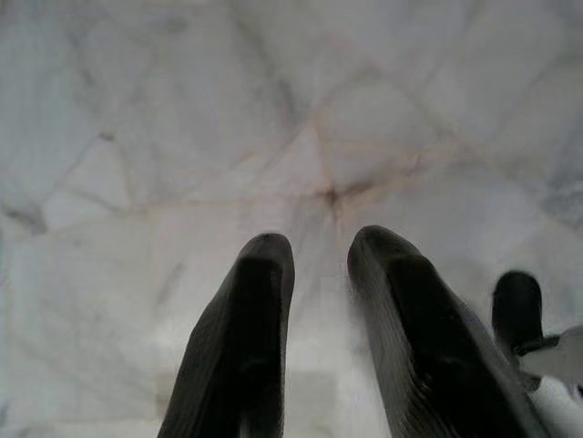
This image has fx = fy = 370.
<question>Work out how far the point at (340, 92) is from the camera's viewpoint. [centimetres] Reply in plain English.</question>
<answer>Somewhere near 69.0 centimetres.</answer>
<question>Depth estimate for the point at (258, 99), please. [centimetres] Reply in plain English.</question>
<answer>About 72.4 centimetres.</answer>
<question>how far away is the point at (565, 157) from the point at (340, 92)
[centimetres] Reply in plain English.</question>
<answer>roughly 40.1 centimetres</answer>
<question>Please report the distance between the lens and the point at (305, 355). [centimetres] Reply in plain English.</question>
<answer>Around 67.9 centimetres.</answer>
<question>depth from camera for the point at (224, 220)
[centimetres] Reply in plain English.</question>
<answer>About 71.2 centimetres from the camera.</answer>
<question>What is the Euclidean distance between the point at (260, 109) and the point at (39, 44)? [centimetres] Reply in plain English.</question>
<answer>Around 55.8 centimetres, point to point.</answer>
<question>Report the depth value at the point at (260, 109). [centimetres] Reply in plain English.</question>
<answer>Roughly 71.9 centimetres.</answer>
<question>Measured from the camera, is the point at (565, 157) farther than the point at (39, 44)?</question>
<answer>No</answer>
